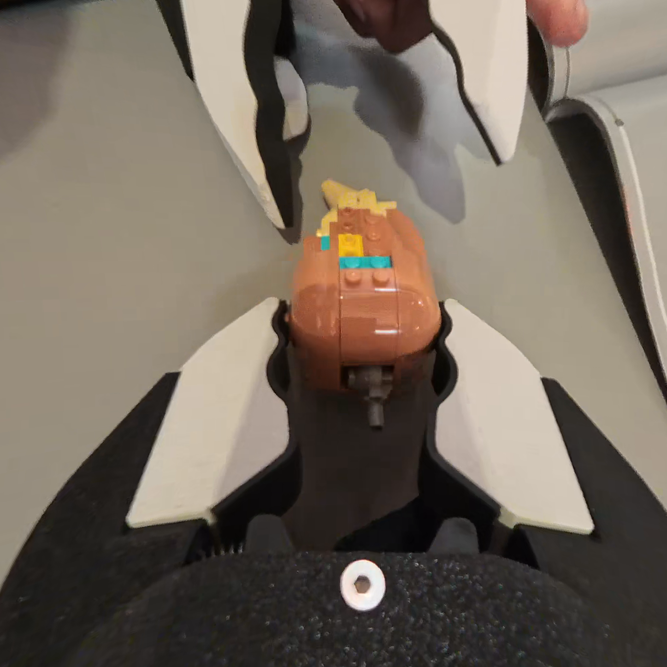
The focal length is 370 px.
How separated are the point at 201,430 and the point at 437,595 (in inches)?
2.07

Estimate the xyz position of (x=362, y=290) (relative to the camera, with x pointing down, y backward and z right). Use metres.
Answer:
(-0.012, -0.105, 0.009)

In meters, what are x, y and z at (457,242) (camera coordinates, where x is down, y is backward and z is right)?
(-0.042, -0.163, 0.057)

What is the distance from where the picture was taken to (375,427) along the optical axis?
4.66 inches

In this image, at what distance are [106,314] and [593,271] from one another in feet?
0.710

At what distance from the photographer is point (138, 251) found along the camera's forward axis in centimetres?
18.2

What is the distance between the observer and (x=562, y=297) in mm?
151

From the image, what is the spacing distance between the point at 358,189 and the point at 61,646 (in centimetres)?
17.2

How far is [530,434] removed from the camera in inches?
2.92

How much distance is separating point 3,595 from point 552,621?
0.074m

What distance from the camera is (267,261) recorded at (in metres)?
0.173

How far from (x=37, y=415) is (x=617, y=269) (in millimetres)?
255

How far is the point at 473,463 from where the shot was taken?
7.0 centimetres

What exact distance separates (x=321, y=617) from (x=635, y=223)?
166 millimetres

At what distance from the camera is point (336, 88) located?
19.3 centimetres

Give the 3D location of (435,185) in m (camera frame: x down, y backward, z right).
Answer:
(-0.071, -0.172, 0.050)

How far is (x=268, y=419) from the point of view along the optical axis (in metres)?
0.081

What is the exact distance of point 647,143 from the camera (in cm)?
13.3
